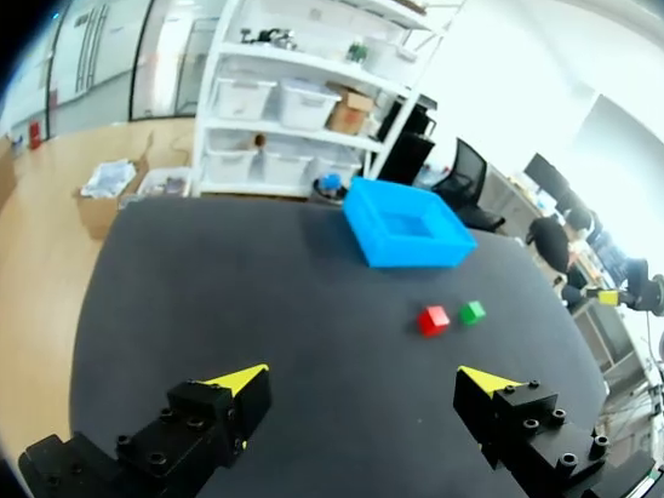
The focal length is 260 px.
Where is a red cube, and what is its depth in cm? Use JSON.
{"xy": [433, 321], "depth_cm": 34.9}
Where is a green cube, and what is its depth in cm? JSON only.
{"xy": [470, 313], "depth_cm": 40.6}
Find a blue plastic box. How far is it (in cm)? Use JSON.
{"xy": [404, 227], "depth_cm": 53.2}
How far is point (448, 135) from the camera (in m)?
2.103
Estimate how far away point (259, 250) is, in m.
0.336
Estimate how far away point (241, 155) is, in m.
1.186
